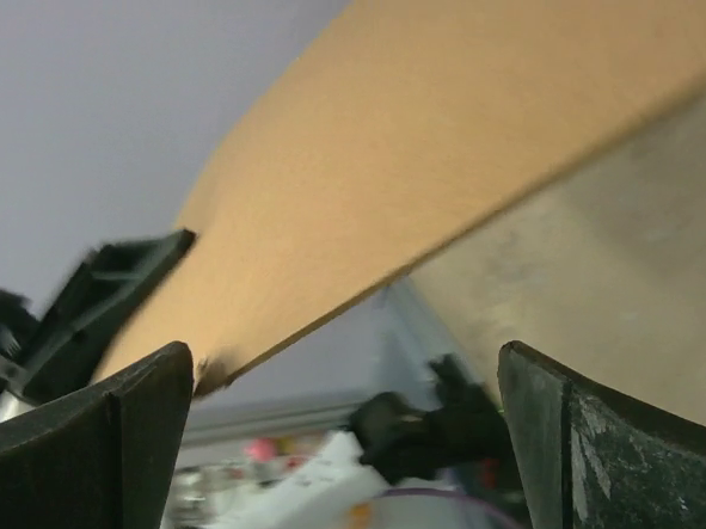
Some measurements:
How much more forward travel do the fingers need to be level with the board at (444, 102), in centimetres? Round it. Close to 5 centimetres.
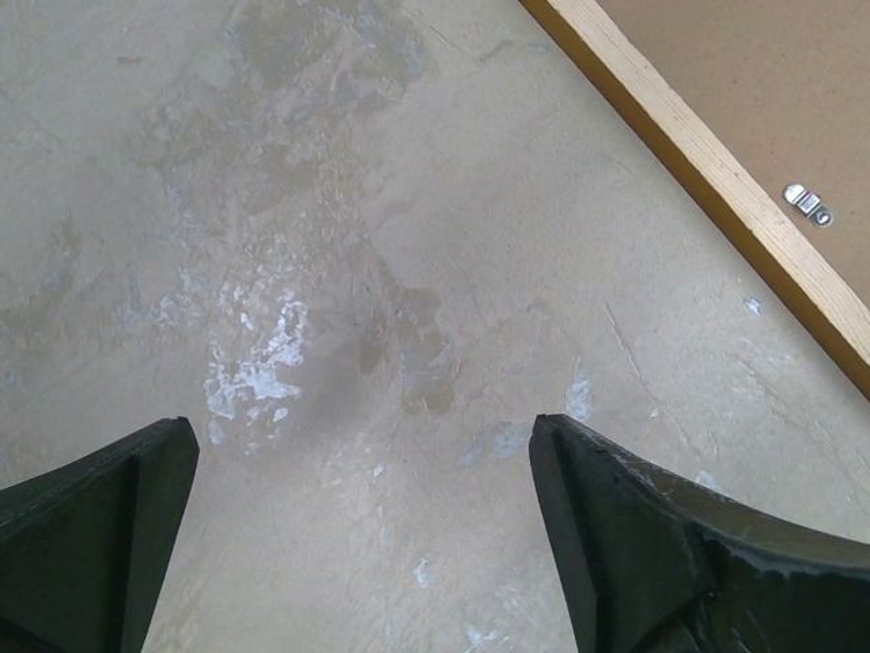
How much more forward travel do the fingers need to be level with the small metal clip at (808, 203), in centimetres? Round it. Close to 13 centimetres.
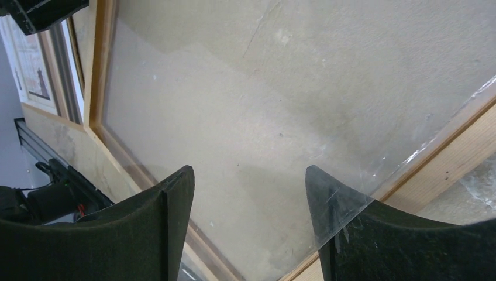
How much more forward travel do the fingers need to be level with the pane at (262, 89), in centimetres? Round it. Close to 7 centimetres.
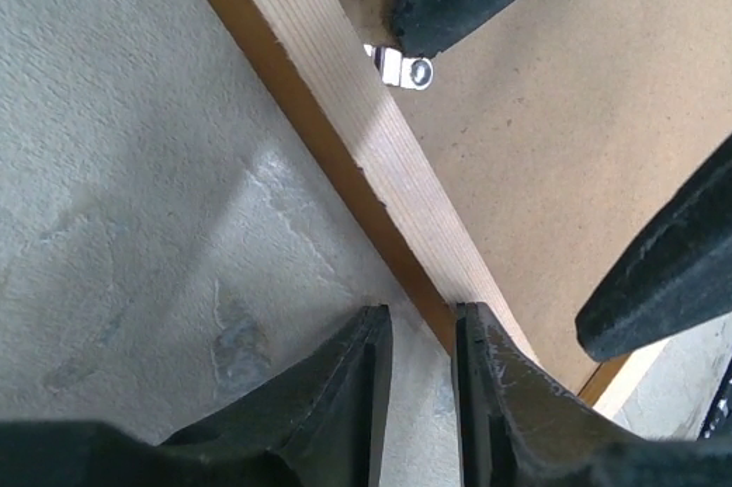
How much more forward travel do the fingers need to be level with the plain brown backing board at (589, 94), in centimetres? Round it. Close to 6 centimetres.
